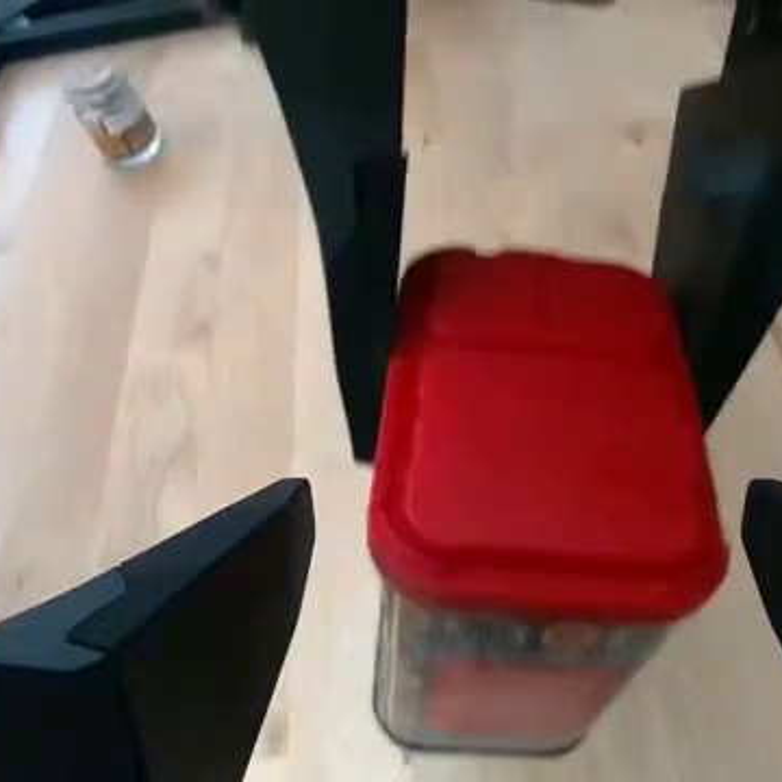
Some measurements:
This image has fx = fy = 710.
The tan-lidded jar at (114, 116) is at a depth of 44.5 centimetres.
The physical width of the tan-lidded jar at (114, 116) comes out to 3.9 centimetres.
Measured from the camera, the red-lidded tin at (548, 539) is 8.6 centimetres away.
